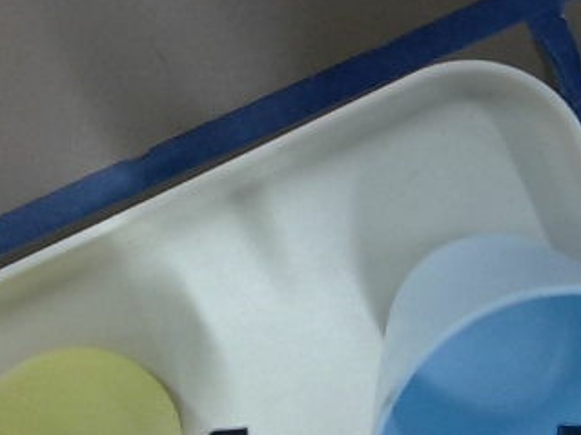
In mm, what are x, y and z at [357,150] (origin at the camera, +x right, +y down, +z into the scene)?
(19, -19, 231)

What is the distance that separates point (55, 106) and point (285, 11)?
68 mm

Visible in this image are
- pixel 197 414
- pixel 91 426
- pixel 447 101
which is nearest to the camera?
pixel 91 426

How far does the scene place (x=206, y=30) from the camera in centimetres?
22.8

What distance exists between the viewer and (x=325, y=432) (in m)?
0.250

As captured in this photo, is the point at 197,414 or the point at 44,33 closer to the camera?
the point at 44,33

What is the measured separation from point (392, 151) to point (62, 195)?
3.65 inches

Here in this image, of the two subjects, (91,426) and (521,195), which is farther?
(521,195)

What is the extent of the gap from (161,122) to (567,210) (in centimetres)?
11.5

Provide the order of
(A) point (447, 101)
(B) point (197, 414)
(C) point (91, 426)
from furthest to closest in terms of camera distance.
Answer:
(B) point (197, 414) → (A) point (447, 101) → (C) point (91, 426)

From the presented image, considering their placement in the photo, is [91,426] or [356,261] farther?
[356,261]

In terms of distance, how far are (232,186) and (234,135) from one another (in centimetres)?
1.4

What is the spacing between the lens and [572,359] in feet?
0.768

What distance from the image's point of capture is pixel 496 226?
0.769ft

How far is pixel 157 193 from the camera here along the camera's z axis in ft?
0.772

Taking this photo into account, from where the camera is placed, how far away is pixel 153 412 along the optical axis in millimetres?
228

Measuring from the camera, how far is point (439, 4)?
8.85 inches

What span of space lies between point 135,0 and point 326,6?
2.03 inches

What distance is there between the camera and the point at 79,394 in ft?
0.694

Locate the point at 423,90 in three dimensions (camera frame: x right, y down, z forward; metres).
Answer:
(0.036, -0.034, 0.224)

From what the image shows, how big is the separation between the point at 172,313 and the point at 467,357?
85 mm

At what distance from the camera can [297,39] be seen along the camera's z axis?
22.8 cm

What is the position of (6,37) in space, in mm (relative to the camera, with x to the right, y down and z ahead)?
(-77, -49, 230)
